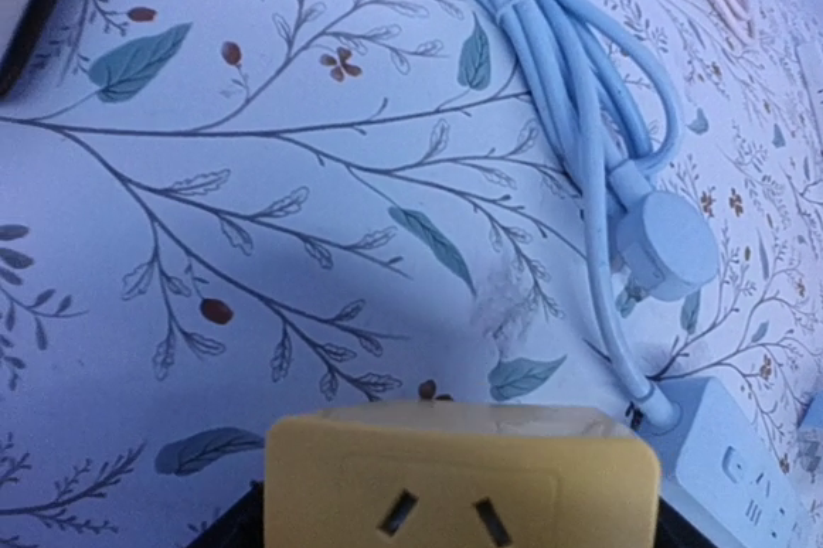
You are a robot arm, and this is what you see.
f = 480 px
From the lens, the yellow plug adapter is about 6.1 centimetres away.
